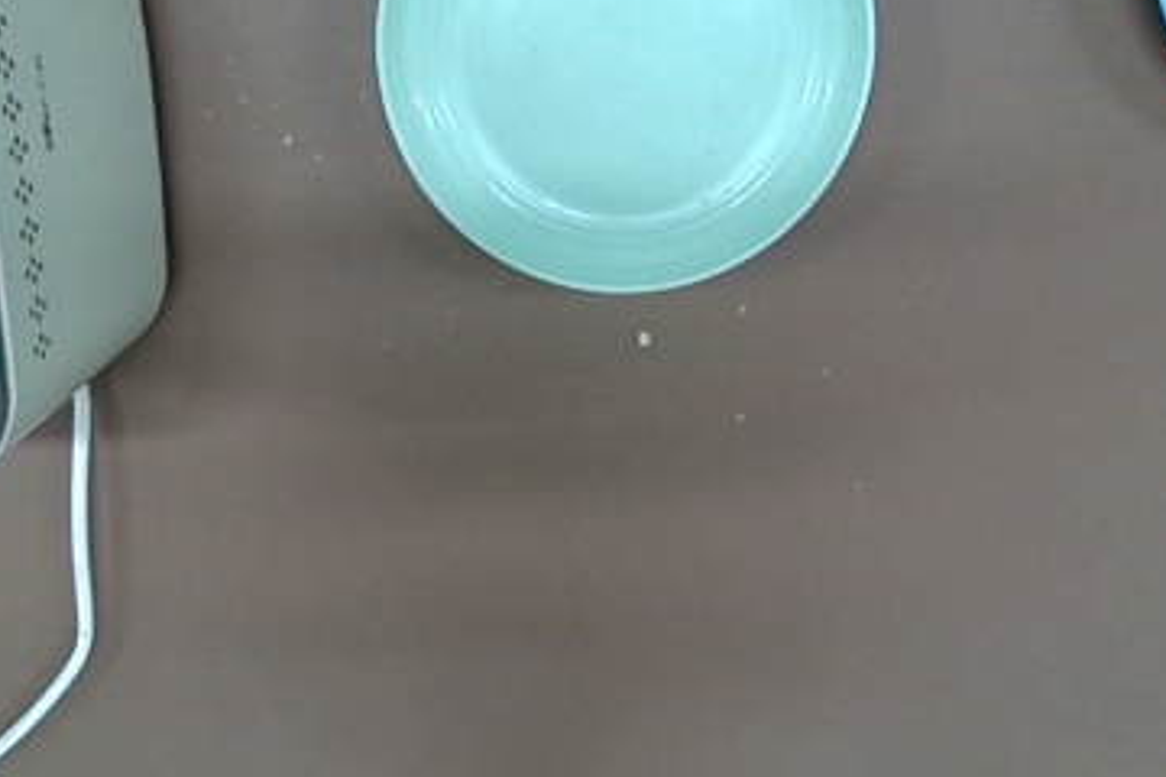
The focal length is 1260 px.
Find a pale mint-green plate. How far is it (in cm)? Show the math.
Position in the image: (626, 4)
Edges: (380, 37), (872, 37)
Size in the image = 872 − 380 = 492 px
Real size ≈ 19.8 cm
Depth = focal length × real size / size in the image = 1260 × 19.8 / 492 = 50.7 cm
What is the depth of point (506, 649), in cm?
62.7
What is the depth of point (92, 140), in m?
0.464
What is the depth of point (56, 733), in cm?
65.6
